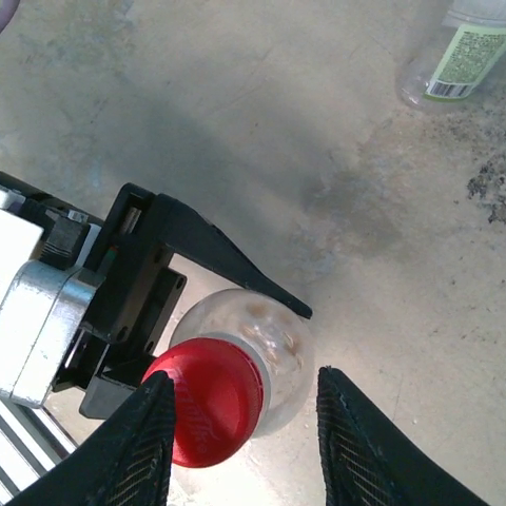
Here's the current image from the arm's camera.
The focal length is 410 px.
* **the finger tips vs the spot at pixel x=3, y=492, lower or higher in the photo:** higher
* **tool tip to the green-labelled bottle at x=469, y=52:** 10.3 in
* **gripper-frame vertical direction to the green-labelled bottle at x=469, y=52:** up
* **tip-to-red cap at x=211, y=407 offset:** 0.4 in to the left, 0.3 in down, 0.1 in forward
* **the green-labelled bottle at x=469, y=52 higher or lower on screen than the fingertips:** higher
